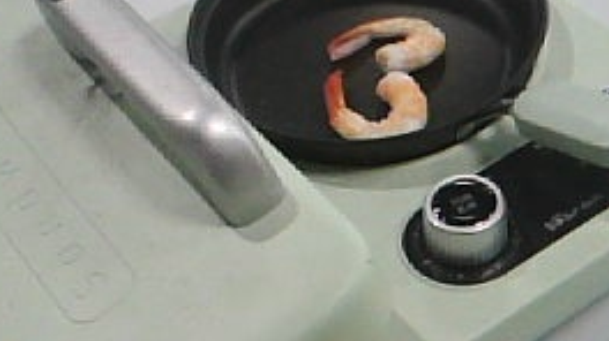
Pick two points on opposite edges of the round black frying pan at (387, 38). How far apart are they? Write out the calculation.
Actual span ≈ 16.5 cm
Edge pixels: (188, 38), (543, 38)
Span in the image = 543 − 188 = 355 px
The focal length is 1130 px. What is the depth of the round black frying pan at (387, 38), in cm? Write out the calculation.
Distance = focal length × actual span ÷ span in the image = 1130 × 16.5 ÷ 355 = 52.5 cm
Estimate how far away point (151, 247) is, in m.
0.393
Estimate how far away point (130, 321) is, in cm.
37.9
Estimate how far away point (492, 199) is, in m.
0.443
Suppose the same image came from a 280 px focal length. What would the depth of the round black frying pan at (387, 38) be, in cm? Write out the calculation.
Distance = focal length × actual span ÷ span in the image = 280 × 16.5 ÷ 355 = 13.0 cm
